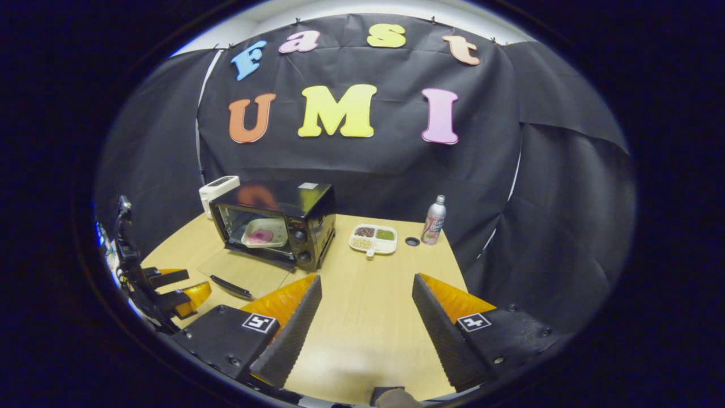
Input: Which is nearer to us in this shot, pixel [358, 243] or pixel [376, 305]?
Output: Pixel [376, 305]
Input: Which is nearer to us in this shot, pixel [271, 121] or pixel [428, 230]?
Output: Pixel [428, 230]
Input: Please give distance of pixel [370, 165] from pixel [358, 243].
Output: 39.6 cm
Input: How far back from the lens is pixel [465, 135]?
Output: 66.8 cm
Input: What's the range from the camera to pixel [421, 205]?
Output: 83.0 cm
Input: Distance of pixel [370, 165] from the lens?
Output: 77.9 cm
